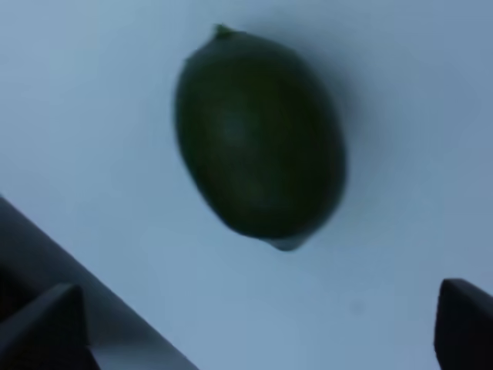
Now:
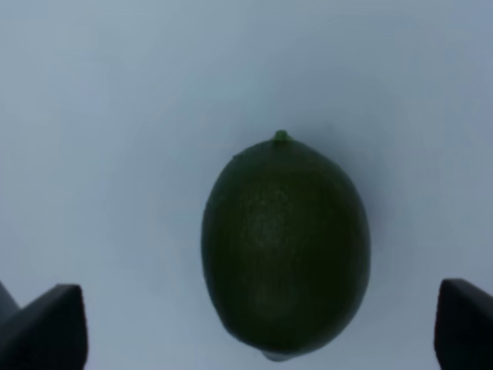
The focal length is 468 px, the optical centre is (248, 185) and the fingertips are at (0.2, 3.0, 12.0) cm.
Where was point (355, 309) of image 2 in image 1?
[343, 181]
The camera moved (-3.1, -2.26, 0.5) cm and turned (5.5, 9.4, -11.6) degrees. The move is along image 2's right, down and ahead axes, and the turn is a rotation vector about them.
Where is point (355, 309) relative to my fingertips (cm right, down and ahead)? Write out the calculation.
Same point in image 1: (343, 181)
Lens distortion: small
With the camera's turn undone = (343, 181) rotated by (-5.5, -9.4, 11.6) degrees = (260, 237)
Parallax in x = 260 - 355 = -95 px
Pixels from centre = 260 - 248 = 12 px
Depth = (focal length × move right - pixels from centre × move ahead) / parallax = (468 × (-3.1) - 12 × 0.5) / (-95) = (-1450.8 - 6) / (-95) = -1456.8 / (-95) = 15.3 cm
Right of the camera = (x - centre x) × depth / focal length = (355 - 248) × 15.3 / 468 = 3.5 cm
Down from the camera = (y - centre y) × depth / focal length = (309 - 185) × 15.3 / 468 = 4.1 cm
Offset = (right, down, depth) - fingertips = (3.5, 4.1, 15.3) - (0.2, 3.0, 12.0) = (3.3, 1.1, 3.3) cm
Between the fingers? no
